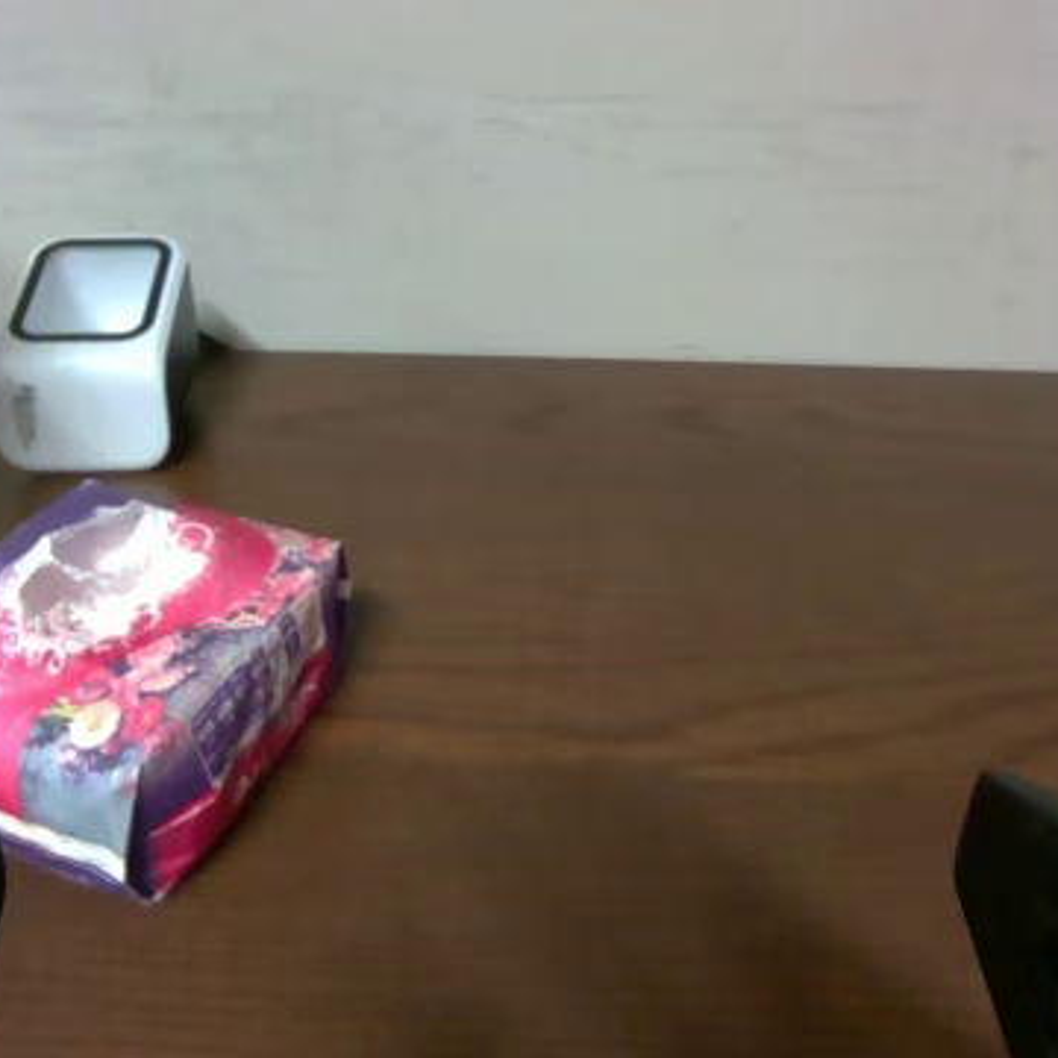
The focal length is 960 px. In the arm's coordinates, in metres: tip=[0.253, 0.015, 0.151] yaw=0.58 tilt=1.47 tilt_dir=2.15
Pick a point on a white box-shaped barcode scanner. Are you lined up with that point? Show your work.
White box-shaped barcode scanner: pixel (98, 348)
Going straight down, the gripper lands: below the picture
Error right in the picture ≈ -0.177 m
Error up in the picture ≈ 0.366 m
Picture right, in the arm's axes = (cos(yaw), sin(yaw)) = (cos(0.58), sin(0.58)) = (0.836, 0.548)
Picture up, in the arm's axes = (-sin(yaw), cos(yaw)) = (-0.548, 0.836)
Move = error right × picture right + error up × picture up = -0.177 × (0.836, 0.548) + 0.366 × (-0.548, 0.836) = (-0.349, 0.209) m
Goal = tip + move = (0.253, 0.015) + (-0.349, 0.209) = (-0.096, 0.224) m
Length of the move = √((-0.349)² + 0.209²) = 0.407 m
Lined up (within 0.02 m)? 0.407 ≥ 0.02, so no
